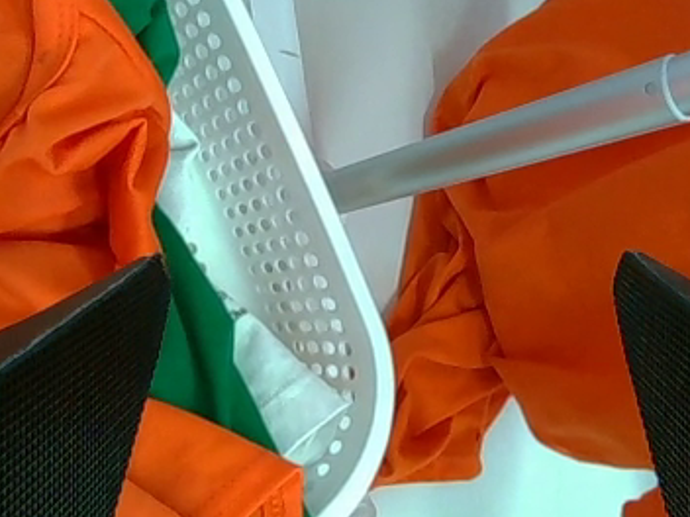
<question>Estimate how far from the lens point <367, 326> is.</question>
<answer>37.1 centimeters</answer>
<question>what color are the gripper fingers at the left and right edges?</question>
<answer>Black</answer>
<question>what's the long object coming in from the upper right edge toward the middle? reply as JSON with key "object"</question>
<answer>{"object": "metal tube"}</answer>
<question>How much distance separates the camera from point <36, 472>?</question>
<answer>10.2 centimeters</answer>
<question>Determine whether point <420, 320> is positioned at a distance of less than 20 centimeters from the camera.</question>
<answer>Nope</answer>
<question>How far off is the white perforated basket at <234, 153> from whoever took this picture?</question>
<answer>38.0 centimeters</answer>
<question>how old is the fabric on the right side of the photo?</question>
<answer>I can't tell its age from the photo.</answer>
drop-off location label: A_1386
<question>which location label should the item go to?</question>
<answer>The item should go to A_1386.</answer>
